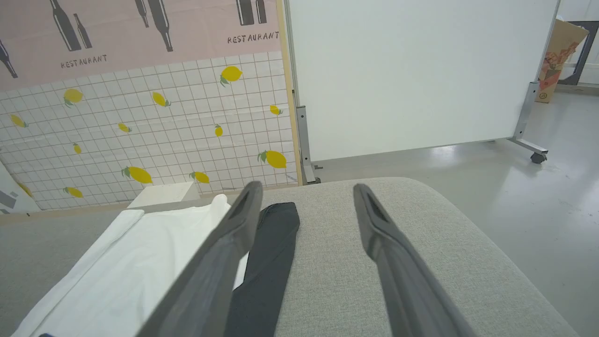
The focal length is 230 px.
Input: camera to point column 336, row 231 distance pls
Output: 14.4 inches or so.
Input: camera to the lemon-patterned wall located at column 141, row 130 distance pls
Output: 35.5 inches or so.
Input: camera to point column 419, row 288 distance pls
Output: 2.4 inches or so.
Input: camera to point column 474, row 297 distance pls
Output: 10.1 inches or so.
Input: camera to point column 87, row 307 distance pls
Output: 11.2 inches or so.
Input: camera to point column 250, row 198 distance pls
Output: 3.8 inches or so.
